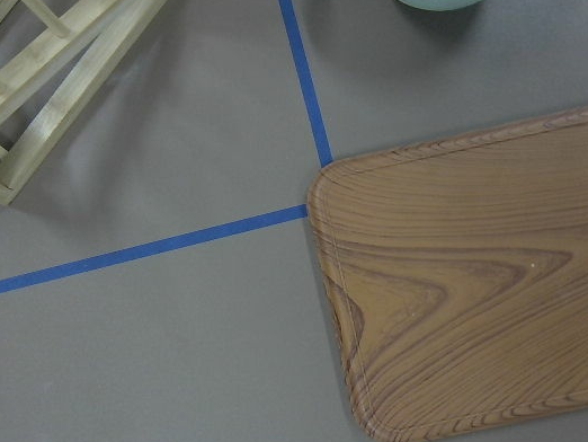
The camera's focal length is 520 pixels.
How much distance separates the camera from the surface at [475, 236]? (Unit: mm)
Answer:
Around 382 millimetres.
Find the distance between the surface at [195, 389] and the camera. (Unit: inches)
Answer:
The depth is 15.2 inches.
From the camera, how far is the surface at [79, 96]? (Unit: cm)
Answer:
It's about 40.1 centimetres away.
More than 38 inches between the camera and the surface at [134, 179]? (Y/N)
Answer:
N
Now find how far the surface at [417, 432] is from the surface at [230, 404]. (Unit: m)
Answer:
0.137 metres
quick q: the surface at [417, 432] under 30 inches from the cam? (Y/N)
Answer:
Y
